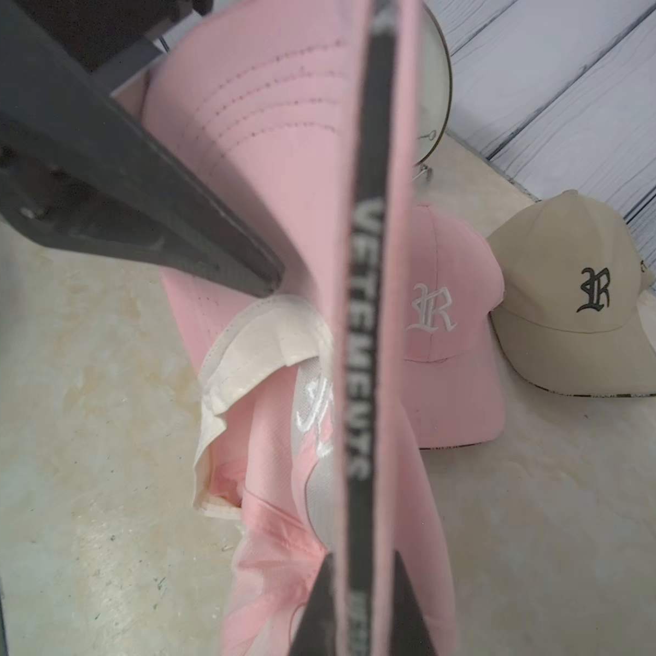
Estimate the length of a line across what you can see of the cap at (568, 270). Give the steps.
Actual size ≈ 19.2 cm
Opposite edges: (558, 196), (587, 396)
Apparent size = √((587 − 558)² + (396 − 196)²) = 202 px
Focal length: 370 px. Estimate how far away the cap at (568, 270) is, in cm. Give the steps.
Depth = focal length × actual size / apparent size = 370 × 19.2 / 202 = 35.2 cm
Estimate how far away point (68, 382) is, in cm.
35.0
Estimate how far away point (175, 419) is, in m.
0.338
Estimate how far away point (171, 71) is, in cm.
9.9
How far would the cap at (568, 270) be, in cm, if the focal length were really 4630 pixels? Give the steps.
Depth = focal length × actual size / apparent size = 4630 × 19.2 / 202 = 440.1 cm
